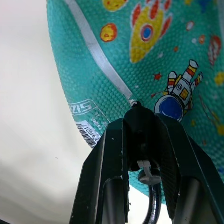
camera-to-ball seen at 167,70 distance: 106 mm
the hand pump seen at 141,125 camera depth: 85 mm
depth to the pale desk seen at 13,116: 151 mm
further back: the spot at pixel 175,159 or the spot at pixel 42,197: The spot at pixel 42,197
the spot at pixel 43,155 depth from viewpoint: 157 mm
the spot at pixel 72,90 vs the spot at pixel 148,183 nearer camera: The spot at pixel 148,183
